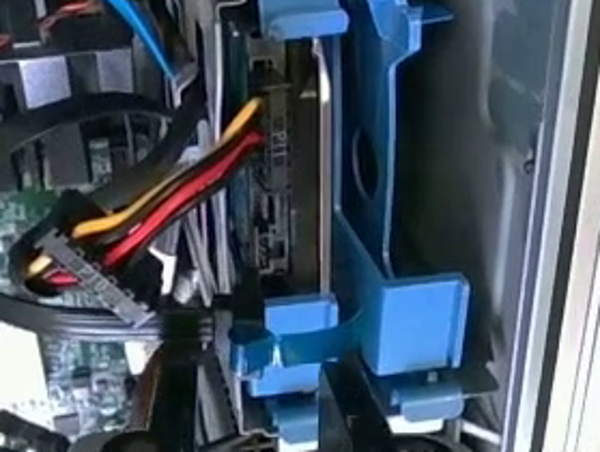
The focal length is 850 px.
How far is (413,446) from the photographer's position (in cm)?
11.9

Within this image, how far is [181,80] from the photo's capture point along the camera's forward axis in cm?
20.1

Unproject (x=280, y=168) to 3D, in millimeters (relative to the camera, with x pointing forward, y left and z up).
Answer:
(177, 4, 12)

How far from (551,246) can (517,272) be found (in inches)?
0.65

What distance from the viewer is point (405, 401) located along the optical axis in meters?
0.217

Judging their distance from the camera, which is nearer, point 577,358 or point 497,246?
point 497,246

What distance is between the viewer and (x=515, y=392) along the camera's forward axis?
217 millimetres

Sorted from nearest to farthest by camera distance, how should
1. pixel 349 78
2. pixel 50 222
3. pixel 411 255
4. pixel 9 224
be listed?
pixel 50 222 < pixel 349 78 < pixel 411 255 < pixel 9 224

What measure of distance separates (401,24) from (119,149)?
0.327 feet

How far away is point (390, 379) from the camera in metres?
0.220

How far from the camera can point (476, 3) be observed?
0.210m

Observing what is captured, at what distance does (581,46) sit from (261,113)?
0.064 m

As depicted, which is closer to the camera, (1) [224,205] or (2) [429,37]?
(1) [224,205]

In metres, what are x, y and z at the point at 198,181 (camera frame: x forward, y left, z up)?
(0.146, 0.018, 0.008)

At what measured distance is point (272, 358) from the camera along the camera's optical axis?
0.664 feet

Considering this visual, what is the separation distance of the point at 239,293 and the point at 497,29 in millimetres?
88

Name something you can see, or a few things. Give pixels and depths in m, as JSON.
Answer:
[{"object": "case wall", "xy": [566, 246], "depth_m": 0.194}]

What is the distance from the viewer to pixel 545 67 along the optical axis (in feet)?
0.597
